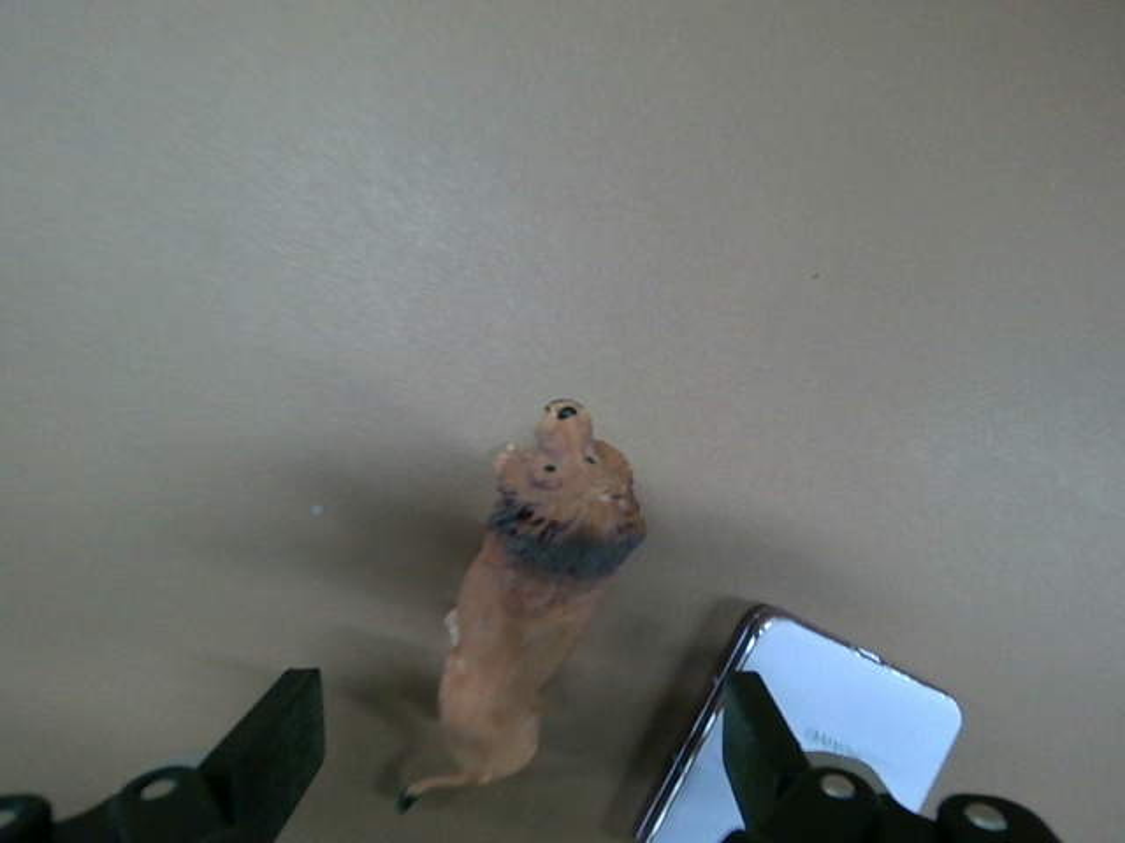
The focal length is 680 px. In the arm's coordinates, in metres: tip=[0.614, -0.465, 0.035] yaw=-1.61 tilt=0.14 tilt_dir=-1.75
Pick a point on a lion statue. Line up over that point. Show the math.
Lion statue: at (537, 606)
Where the gripper would land: (525, 686)
Gap right in the picture ≈ 0.003 m
Gap up in the picture ≈ 0.022 m
Picture right, in the arm's axes = (cos(yaw), sin(yaw)) = (cos(-1.61), sin(-1.61)) = (-0.039, -0.999)
Picture up, in the arm's axes = (-sin(yaw), cos(yaw)) = (0.999, -0.039)
Move = gap right * picture right + gap up * picture up = 0.003 * (-0.039, -0.999) + 0.022 * (0.999, -0.039) = (0.022, -0.004) m
New position = tip + move = (0.614, -0.465) + (0.022, -0.004) = (0.636, -0.469) m
Length of the move = sqrt(0.022^2 + (-0.004)^2) = 0.022 m
Already lined up (within 0.02 m)? 0.022 >= 0.02, so no
